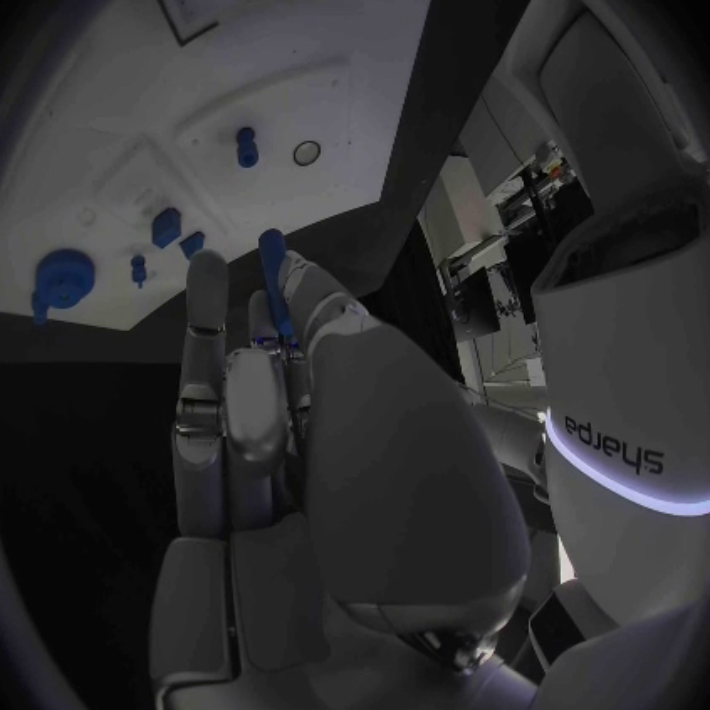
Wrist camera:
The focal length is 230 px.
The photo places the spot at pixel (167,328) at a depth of 0.292 meters.
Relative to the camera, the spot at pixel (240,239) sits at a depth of 0.212 meters.
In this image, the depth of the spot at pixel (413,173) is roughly 0.239 meters.
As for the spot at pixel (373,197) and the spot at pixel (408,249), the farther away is the spot at pixel (408,249).
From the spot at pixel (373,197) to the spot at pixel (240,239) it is 0.162 meters.
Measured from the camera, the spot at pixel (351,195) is 0.237 meters away.
